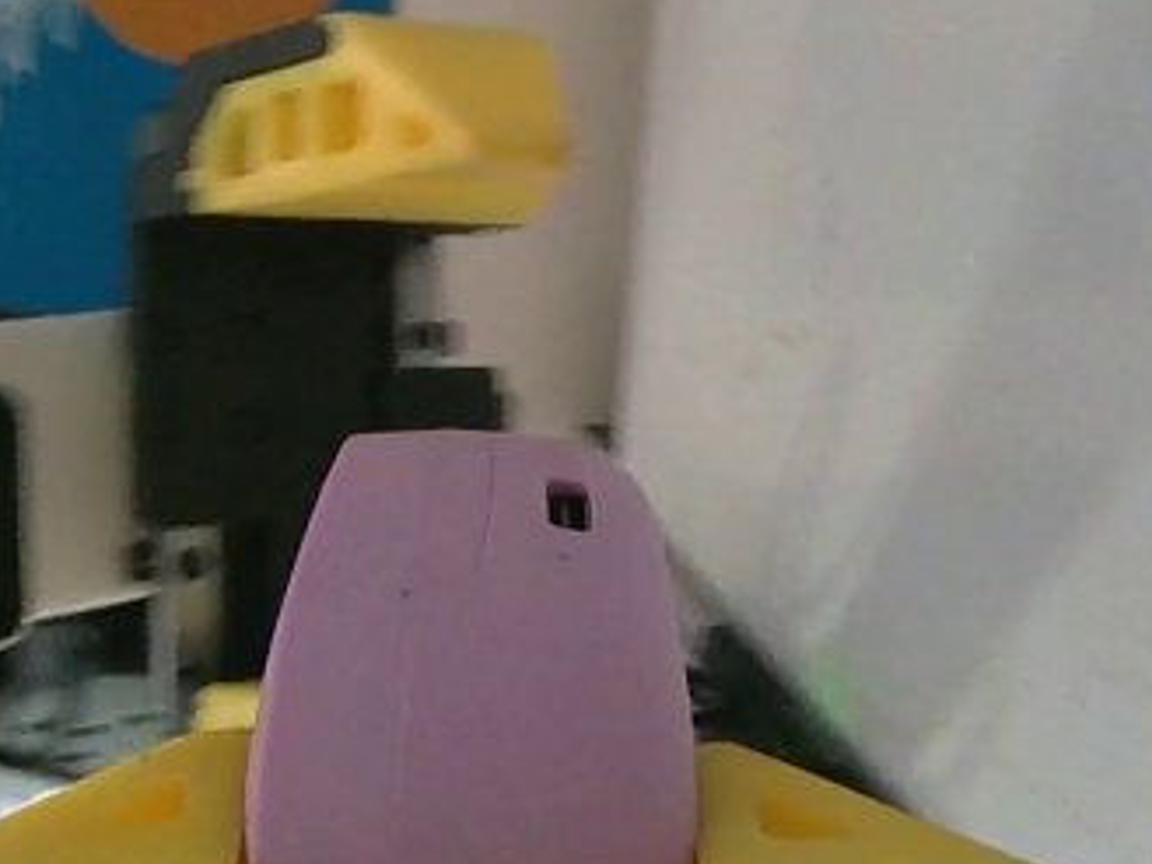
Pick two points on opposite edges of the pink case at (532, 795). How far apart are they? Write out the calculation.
True size ~ 2.5 cm
Endpoints: (250, 795), (695, 795)
Size in pixels = 695 - 250 = 445 px
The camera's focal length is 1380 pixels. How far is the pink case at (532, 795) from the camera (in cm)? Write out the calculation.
Distance = focal length * true size / size in pixels = 1380 * 2.5 / 445 = 7.8 cm
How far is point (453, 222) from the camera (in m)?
0.199
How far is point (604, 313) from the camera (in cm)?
84.3
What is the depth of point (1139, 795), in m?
0.400
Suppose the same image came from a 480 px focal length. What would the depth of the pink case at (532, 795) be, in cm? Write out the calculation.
Distance = focal length * true size / size in pixels = 480 * 2.5 / 445 = 2.7 cm
